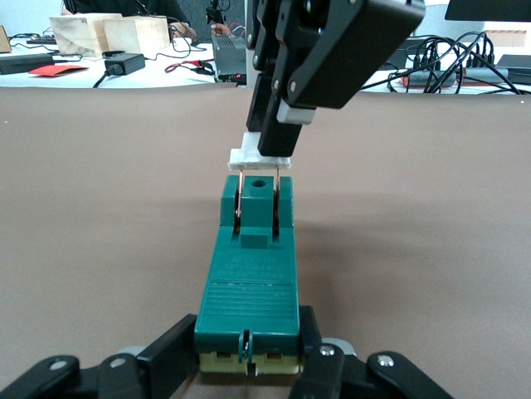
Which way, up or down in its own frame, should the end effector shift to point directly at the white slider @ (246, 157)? Up
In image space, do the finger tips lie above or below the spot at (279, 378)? Above
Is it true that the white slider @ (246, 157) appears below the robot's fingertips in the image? No
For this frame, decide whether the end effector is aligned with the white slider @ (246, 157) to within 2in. No
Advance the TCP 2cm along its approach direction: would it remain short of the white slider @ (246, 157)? Yes
